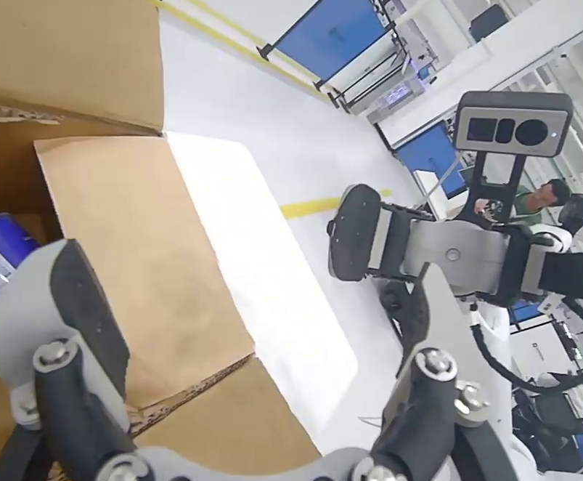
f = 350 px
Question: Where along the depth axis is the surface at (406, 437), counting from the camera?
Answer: ~69 mm

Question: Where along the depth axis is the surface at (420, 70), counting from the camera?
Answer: ~5417 mm

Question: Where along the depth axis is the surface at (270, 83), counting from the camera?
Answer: ~3279 mm

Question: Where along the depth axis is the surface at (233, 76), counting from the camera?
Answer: ~2677 mm

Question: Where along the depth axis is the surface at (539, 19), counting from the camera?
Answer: ~4556 mm

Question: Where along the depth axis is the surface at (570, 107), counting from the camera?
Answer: ~219 mm

